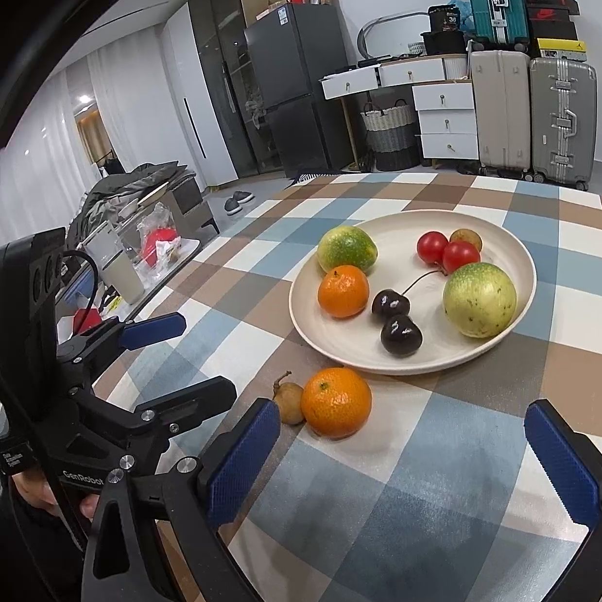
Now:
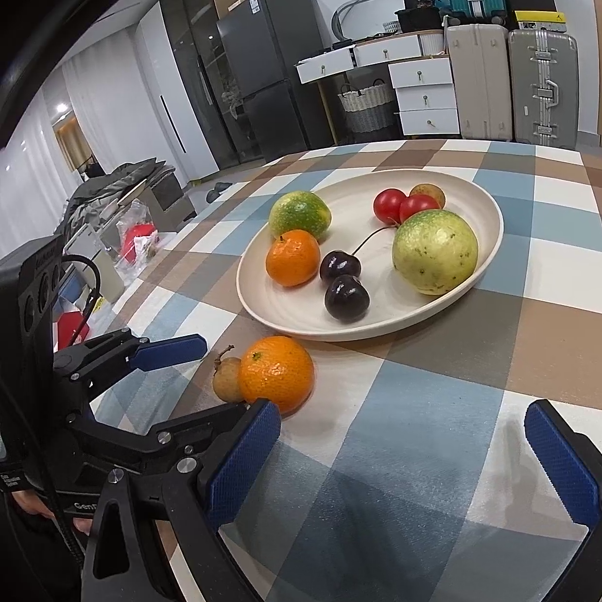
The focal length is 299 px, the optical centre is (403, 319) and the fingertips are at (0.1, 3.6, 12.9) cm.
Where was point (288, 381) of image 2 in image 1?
[353, 409]
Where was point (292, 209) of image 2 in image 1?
[343, 244]
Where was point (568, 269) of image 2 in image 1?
[587, 316]
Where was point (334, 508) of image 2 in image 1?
[388, 519]
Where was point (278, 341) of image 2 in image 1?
[343, 373]
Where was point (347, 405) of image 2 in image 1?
[399, 430]
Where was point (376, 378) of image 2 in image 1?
[425, 408]
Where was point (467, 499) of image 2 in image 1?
[502, 509]
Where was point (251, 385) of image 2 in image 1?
[319, 412]
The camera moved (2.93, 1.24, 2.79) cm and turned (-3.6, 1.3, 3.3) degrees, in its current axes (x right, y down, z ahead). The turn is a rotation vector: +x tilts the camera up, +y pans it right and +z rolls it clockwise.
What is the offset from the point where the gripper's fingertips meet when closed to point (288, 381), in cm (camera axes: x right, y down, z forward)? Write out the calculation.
In image 1: (353, 409)
Lens distortion: too large to triangulate
Depth ≈ 14.7 cm
Right of the camera ≈ -6.1 cm
Down from the camera ≈ 3.2 cm
From the fingertips = (right, down, depth) - fingertips = (-6.1, 3.2, 14.7) - (0.1, 3.6, 12.9) = (-6.2, -0.4, 1.8) cm
Between the fingers? no
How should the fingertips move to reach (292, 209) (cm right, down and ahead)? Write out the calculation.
In image 1: (343, 244)
Lens distortion: too large to triangulate
Depth ≈ 23.1 cm
Right of the camera ≈ -9.5 cm
Down from the camera ≈ -9.4 cm
From the fingertips = (right, down, depth) - fingertips = (-9.5, -9.4, 23.1) - (0.1, 3.6, 12.9) = (-9.6, -13.0, 10.2) cm
Between the fingers? no
